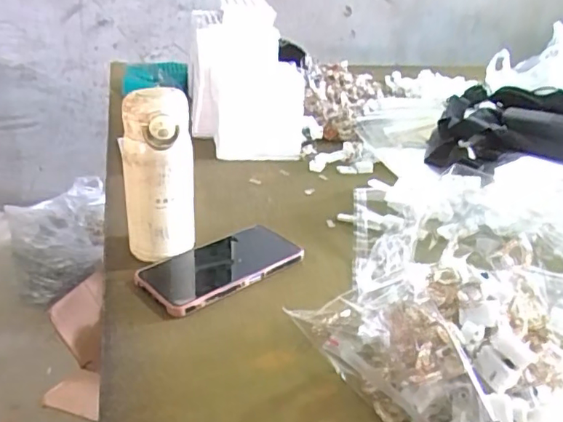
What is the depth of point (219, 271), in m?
0.554
